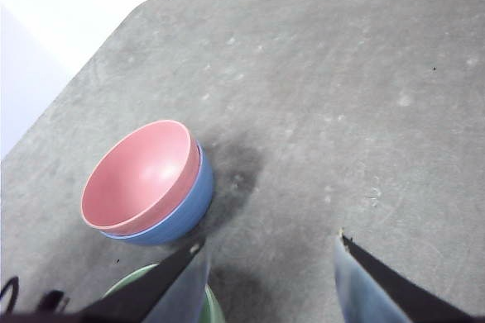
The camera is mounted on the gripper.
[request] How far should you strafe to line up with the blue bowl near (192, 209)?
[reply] left 0.083 meters
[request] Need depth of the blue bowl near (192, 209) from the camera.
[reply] 0.393 meters
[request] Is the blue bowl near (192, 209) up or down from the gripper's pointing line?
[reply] down
